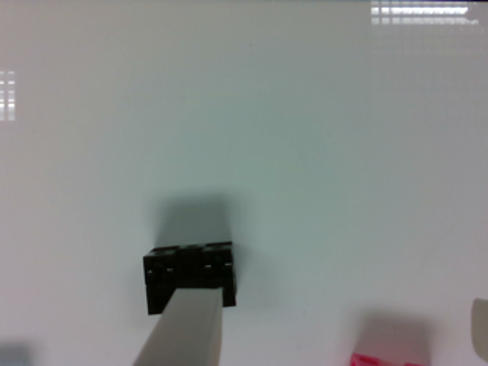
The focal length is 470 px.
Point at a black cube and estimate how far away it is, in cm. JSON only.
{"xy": [186, 264], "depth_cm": 30.7}
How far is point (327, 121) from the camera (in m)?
0.34
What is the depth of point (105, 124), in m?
0.34
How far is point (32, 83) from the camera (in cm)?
33.8
